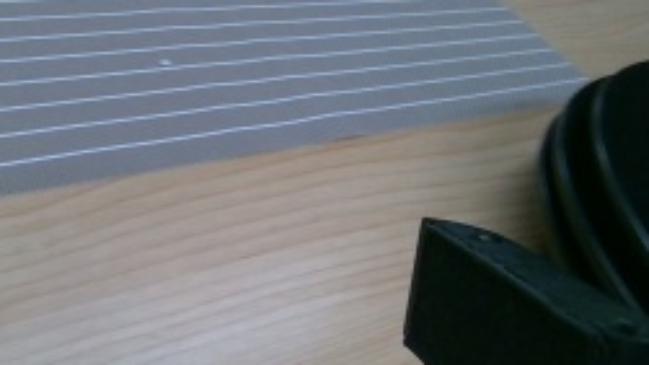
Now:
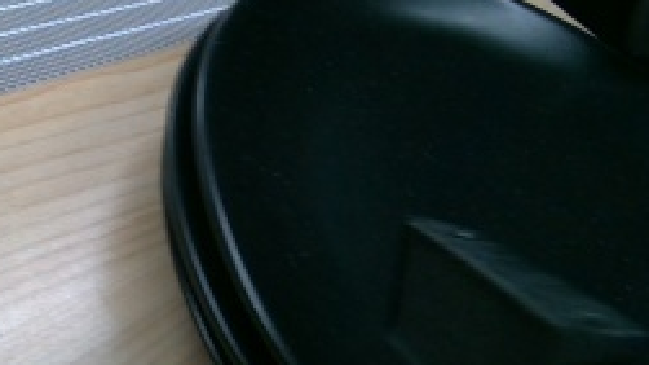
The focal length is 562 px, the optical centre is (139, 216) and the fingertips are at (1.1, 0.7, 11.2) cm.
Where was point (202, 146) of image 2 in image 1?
[613, 186]
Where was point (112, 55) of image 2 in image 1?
[449, 116]
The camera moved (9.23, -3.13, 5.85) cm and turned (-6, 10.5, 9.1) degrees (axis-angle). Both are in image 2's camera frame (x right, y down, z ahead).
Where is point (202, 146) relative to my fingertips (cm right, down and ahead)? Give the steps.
In image 1: (613, 186)
Lens distortion: small
Without the rotation = (613, 186) rotated by (6, -10.5, -9.1) degrees = (452, 74)
Shift in x = 452 - 202 = 250 px
Pixels from centre = 452 - 139 = 313 px
Depth = (focal length * move right - pixels from centre * move ahead) / shift = (562 * 9.23 - 313 * 5.85) / 250 = (5187.26 - 1831.05) / 250 = 3356.21 / 250 = 13.4 cm
Right of the camera = (x - centre x) * depth / focal length = (202 - 139) * 13.4 / 562 = 1.5 cm
Down from the camera = (y - centre y) * depth / focal length = (146 - 216) * 13.4 / 562 = -1.7 cm
Offset = (right, down, depth) - fingertips = (1.5, -1.7, 13.4) - (1.1, 0.7, 11.2) = (0.4, -2.4, 2.2) cm
If I closed now, would that point be between the fingertips? no
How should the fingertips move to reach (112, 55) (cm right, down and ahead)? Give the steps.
In image 1: (449, 116)
Lens distortion: small
Without the rotation = (449, 116) rotated by (6, -10.5, -9.1) degrees = (310, 26)
Shift in x = 310 - 112 = 198 px
Pixels from centre = 310 - 139 = 171 px
Depth = (focal length * move right - pixels from centre * move ahead) / shift = (562 * 9.23 - 171 * 5.85) / 198 = (5187.26 - 1000.35) / 198 = 4186.91 / 198 = 21.1 cm
Right of the camera = (x - centre x) * depth / focal length = (112 - 139) * 21.1 / 562 = -1.0 cm
Down from the camera = (y - centre y) * depth / focal length = (55 - 216) * 21.1 / 562 = -6.0 cm
Offset = (right, down, depth) - fingertips = (-1.0, -6.0, 21.1) - (1.1, 0.7, 11.2) = (-2.1, -6.7, 9.9) cm
If I closed now, would that point be between the fingertips? no
